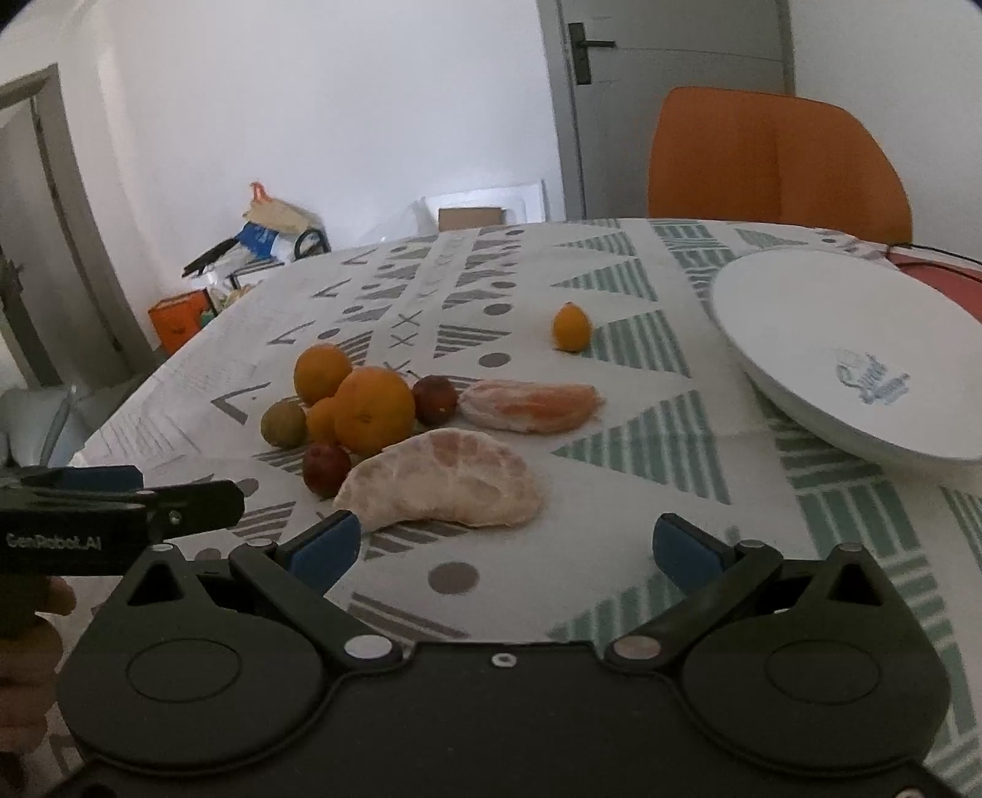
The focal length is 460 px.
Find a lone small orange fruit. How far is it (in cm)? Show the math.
Position in the image: (571, 327)
Endpoints: (568, 352), (575, 304)
Size in the image = √((575 − 568)² + (352 − 304)²) = 49 px
Actual size ≈ 2.9 cm
Distance from the camera = focal length × actual size / size in the image = 460 × 2.9 / 49 = 27.2 cm
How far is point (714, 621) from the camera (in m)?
0.061
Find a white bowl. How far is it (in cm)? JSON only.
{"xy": [860, 363], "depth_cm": 21.2}
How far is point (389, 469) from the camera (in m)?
0.190
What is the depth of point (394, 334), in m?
0.304
